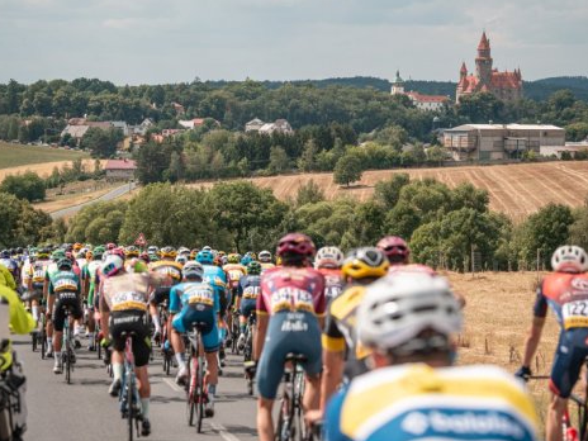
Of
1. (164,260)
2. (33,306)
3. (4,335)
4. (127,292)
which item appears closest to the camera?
(4,335)

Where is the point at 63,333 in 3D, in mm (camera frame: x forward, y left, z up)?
(21020, 3767, -1858)

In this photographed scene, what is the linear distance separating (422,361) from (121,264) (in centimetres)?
1000

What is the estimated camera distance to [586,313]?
947cm

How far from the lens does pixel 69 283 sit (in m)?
20.0

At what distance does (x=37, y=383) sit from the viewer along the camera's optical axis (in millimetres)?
19234

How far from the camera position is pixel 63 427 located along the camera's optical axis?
47.9ft

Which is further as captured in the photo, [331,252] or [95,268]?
[95,268]

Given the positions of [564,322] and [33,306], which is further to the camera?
[33,306]

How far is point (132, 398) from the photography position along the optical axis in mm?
12958

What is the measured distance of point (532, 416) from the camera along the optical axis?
169 inches

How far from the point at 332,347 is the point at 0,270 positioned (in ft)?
19.1

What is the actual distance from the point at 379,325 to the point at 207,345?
396 inches

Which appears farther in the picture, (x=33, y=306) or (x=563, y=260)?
(x=33, y=306)

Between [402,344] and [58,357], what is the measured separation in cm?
1658

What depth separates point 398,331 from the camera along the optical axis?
445 cm

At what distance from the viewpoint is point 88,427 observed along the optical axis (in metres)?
14.6

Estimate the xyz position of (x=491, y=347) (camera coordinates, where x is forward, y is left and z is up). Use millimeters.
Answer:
(26212, -4058, -2623)

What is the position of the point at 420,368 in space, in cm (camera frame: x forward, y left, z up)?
(437, -43, -51)

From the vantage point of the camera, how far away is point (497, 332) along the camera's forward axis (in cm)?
3133

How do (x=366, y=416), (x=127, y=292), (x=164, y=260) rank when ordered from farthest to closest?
1. (x=164, y=260)
2. (x=127, y=292)
3. (x=366, y=416)

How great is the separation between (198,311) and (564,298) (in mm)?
5713

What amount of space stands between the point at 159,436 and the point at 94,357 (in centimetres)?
962
